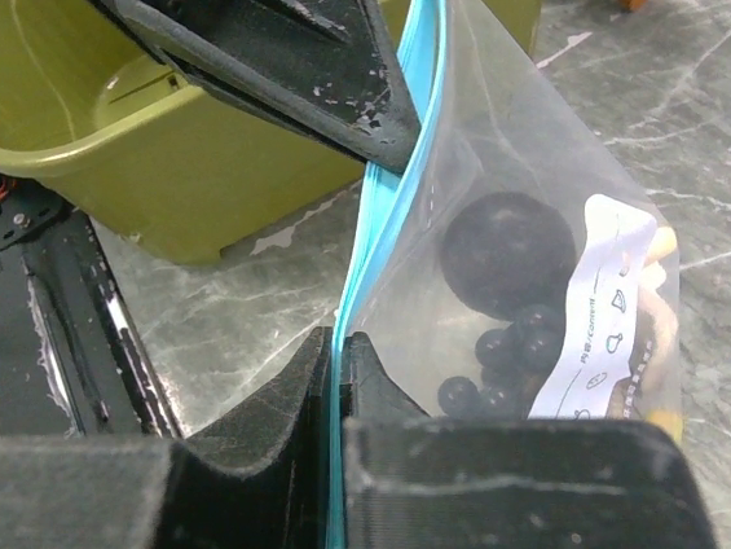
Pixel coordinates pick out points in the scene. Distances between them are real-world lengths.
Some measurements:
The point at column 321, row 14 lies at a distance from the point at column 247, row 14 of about 20 millimeters.
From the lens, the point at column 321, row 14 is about 149 millimeters away.
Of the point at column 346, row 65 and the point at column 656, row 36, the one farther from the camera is the point at column 656, row 36.
